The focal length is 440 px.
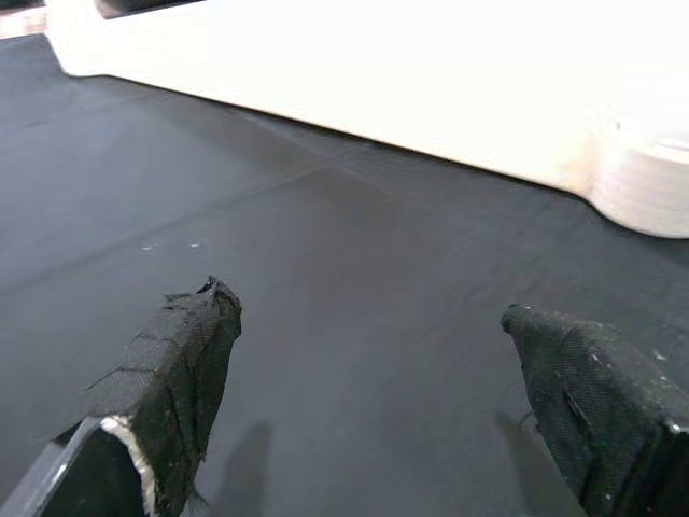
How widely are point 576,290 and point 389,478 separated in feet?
0.393

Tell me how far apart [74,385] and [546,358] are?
6.92 inches

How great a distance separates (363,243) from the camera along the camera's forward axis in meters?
0.236

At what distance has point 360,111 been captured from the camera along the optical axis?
1.013 ft

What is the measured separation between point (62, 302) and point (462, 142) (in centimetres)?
23.5

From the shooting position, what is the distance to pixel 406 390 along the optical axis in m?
0.160

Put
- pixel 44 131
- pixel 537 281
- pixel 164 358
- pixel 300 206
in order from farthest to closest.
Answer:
pixel 44 131 → pixel 300 206 → pixel 537 281 → pixel 164 358

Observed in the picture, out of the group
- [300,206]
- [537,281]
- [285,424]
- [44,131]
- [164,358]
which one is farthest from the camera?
[44,131]

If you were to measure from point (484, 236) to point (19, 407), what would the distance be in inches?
8.59

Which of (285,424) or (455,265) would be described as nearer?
(285,424)

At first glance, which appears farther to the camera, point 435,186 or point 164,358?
point 435,186

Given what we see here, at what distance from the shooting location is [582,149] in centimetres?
22.8

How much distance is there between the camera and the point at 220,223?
0.858ft

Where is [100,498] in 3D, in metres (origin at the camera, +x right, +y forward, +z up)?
(-0.033, 0.058, -0.032)

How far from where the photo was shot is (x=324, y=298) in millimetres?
204

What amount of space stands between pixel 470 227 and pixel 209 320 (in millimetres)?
182

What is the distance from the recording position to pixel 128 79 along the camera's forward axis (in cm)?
47.1

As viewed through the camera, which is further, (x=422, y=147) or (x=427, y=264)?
(x=422, y=147)

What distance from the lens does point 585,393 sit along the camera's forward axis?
74 mm

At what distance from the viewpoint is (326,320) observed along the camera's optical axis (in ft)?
0.631

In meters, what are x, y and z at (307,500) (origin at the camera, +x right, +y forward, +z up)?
(-0.013, 0.132, -0.074)

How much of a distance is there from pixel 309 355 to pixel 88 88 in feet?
1.436

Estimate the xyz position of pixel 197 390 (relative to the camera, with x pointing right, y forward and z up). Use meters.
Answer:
(-0.027, 0.077, -0.023)
